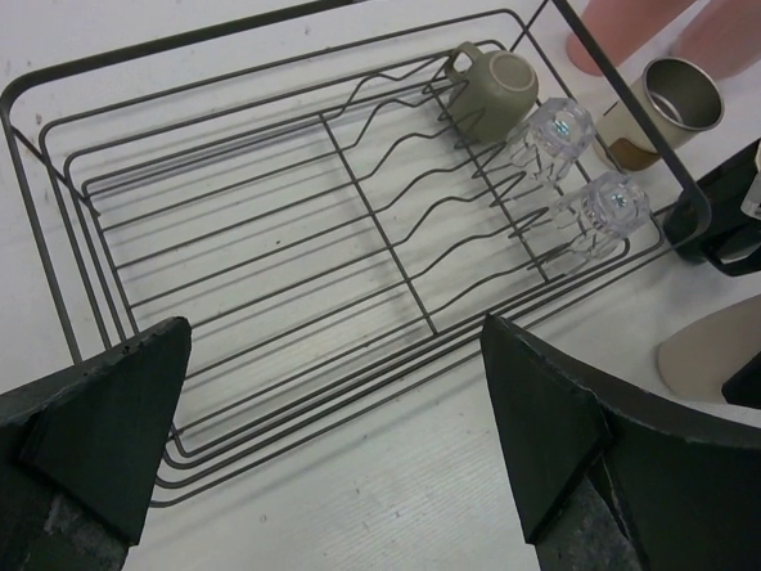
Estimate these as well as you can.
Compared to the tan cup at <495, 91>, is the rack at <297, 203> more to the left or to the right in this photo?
Left
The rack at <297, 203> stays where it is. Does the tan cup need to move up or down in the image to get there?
Down
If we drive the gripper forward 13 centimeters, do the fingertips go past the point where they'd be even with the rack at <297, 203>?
No
